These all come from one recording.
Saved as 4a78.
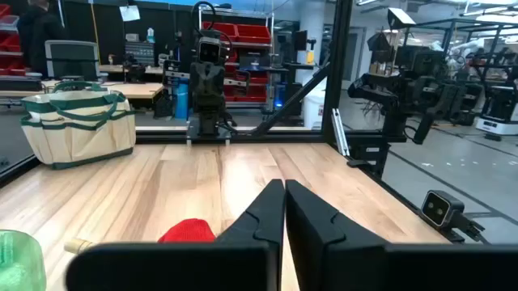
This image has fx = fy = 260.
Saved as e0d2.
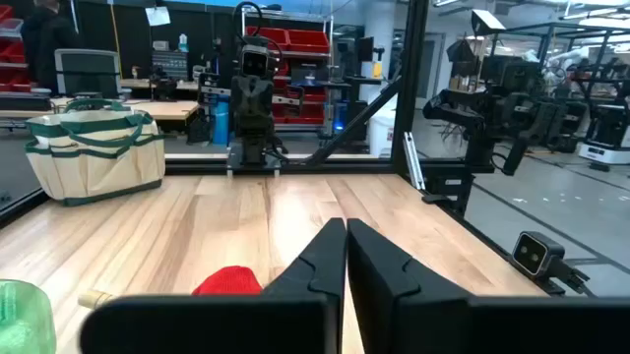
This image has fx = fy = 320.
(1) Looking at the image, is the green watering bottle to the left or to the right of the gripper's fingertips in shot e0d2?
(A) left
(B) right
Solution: A
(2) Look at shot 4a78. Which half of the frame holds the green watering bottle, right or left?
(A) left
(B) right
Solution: A
